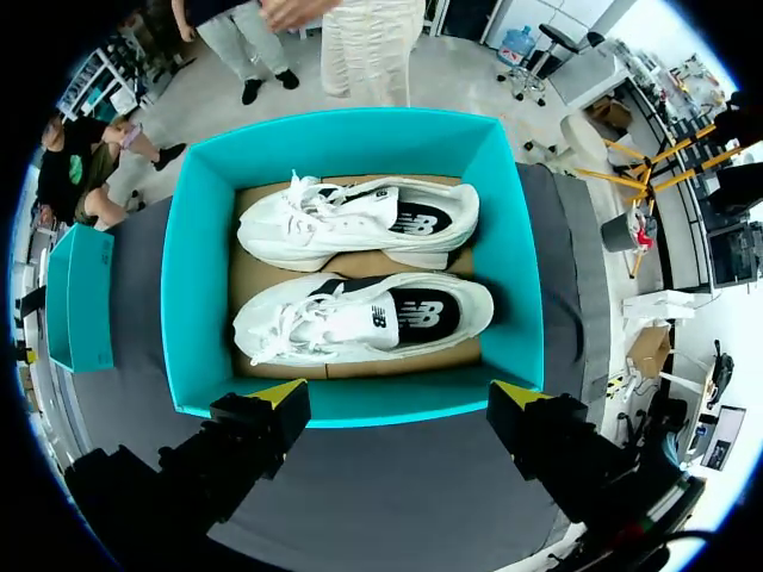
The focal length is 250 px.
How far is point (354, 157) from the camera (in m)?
0.286
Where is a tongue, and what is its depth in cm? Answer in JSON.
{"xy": [370, 322], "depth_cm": 22.8}
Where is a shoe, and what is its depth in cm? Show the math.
Location: (316, 318)
Edge pixels: (360, 279), (366, 360)
Size in the image = sqrt((366 - 360)^2 + (360 - 279)^2) = 81 px
Physical size: about 7.8 cm
Depth = focal length * physical size / size in the image = 250 * 7.8 / 81 = 24.1 cm
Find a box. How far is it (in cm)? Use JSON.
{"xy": [346, 142], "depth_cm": 25.1}
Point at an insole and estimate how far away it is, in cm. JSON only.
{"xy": [427, 312], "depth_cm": 28.0}
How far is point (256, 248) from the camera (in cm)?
25.7
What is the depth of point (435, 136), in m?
0.251
